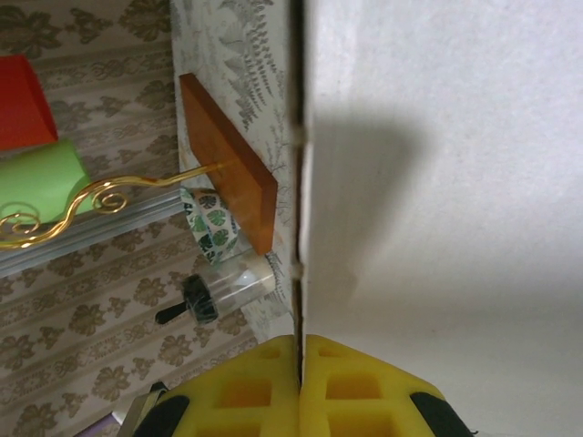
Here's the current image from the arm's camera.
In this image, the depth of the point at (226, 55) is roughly 33 cm.
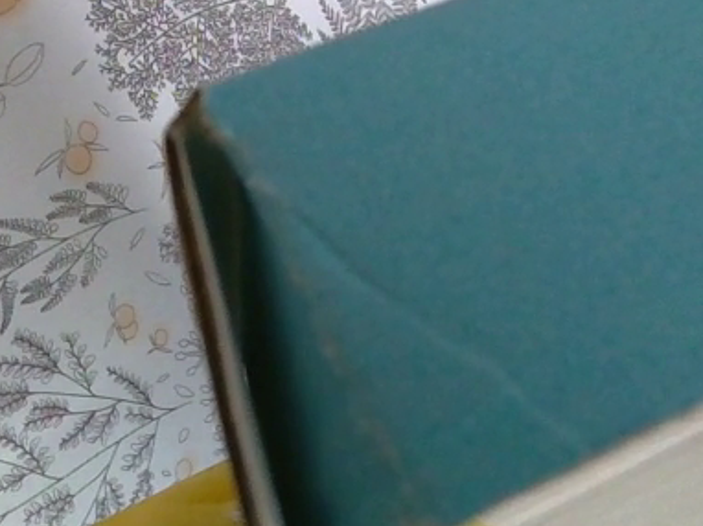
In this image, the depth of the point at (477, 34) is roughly 6 cm.
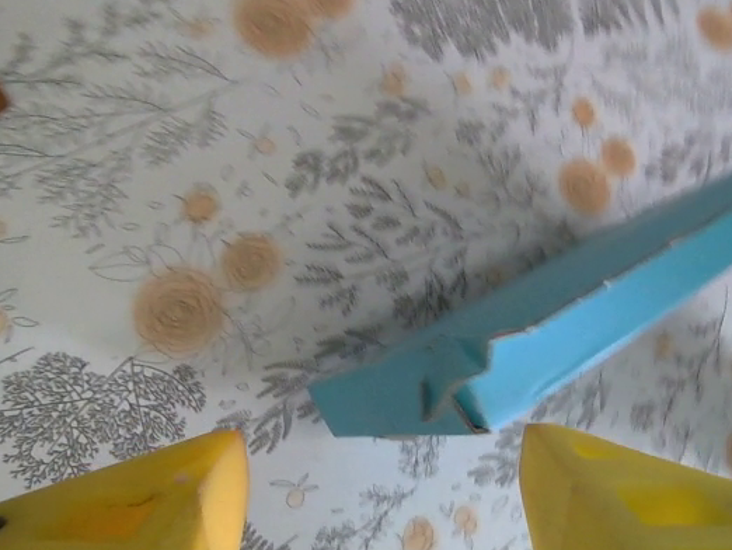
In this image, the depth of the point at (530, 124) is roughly 35 cm.
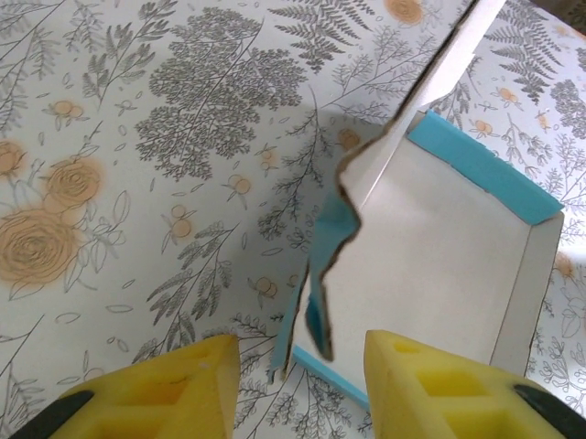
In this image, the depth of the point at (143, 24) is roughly 26 cm.
